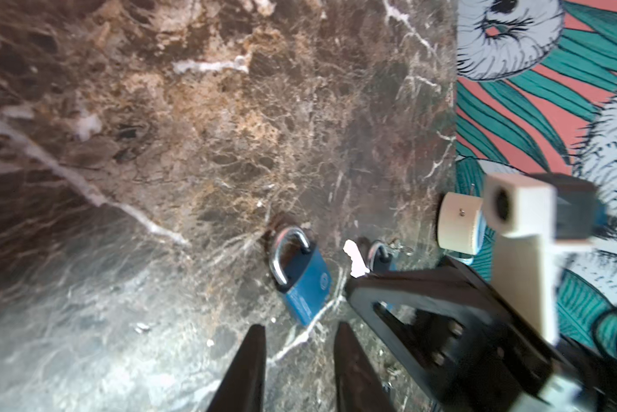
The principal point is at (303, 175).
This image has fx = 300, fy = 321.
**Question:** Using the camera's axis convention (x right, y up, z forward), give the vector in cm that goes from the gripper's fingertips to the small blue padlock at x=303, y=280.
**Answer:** (0.5, -1.3, 8.8)

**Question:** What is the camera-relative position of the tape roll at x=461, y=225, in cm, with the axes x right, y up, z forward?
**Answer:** (24.1, -7.7, 43.1)

